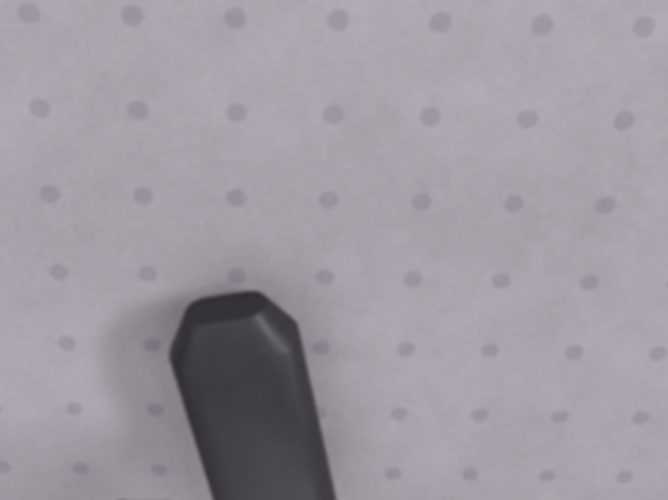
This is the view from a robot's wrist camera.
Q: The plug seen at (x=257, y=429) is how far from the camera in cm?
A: 13.8 cm
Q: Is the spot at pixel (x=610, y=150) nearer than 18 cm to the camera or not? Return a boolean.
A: True
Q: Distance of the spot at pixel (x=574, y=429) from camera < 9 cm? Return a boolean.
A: False
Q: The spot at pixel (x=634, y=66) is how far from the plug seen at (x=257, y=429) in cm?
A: 7.1 cm
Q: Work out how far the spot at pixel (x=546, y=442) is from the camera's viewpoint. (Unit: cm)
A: 15.7 cm
